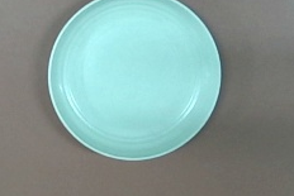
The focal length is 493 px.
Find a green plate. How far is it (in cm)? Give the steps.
Position in the image: (136, 75)
Edges: (73, 136), (194, 14)
Size in pixels = √((194 - 73)² + (136 - 14)²) = 172 px
True size ≈ 20.0 cm
Distance from the camera = focal length × true size / size in pixels = 493 × 20.0 / 172 = 57.3 cm
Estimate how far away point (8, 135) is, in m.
0.605
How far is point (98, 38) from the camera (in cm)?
58.3
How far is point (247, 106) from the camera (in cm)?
59.9
